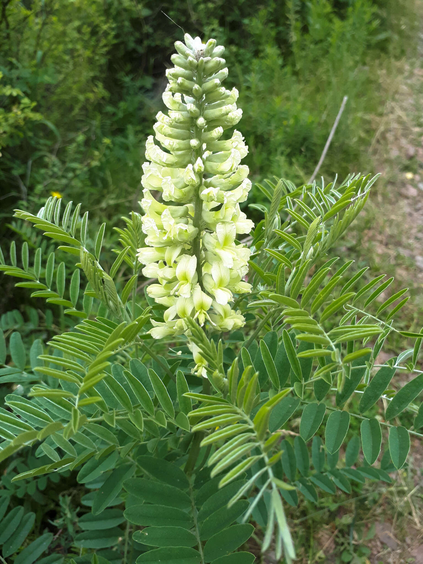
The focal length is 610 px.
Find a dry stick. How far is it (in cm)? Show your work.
Position in the image: (329, 138)
Edges: (310, 182), (346, 96)
Size in pixels = √((346 − 310)² + (182 − 96)²) = 93 px
True size ≈ 9.4 cm
Distance from the camera = focal length × true size / size in pixels = 610 × 9.4 / 93 = 61.7 cm
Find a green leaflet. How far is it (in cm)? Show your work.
Position in the image: (158, 516)
Edges: (124, 512), (192, 520)
Size in pixels = √((192 − 124)² + (520 − 512)²) = 68 px
True size ≈ 3.6 cm
Distance from the camera = focal length × true size / size in pixels = 610 × 3.6 / 68 = 32.3 cm
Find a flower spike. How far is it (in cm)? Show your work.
Position in the image: (194, 198)
Edges: (197, 37), (197, 373)
Size in pixels = 373 − 37 = 336 px
True size ≈ 17.3 cm
Distance from the camera = focal length × true size / size in pixels = 610 × 17.3 / 336 = 31.4 cm
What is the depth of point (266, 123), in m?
0.771
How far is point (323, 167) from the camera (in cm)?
76.9
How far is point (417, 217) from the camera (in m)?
0.772
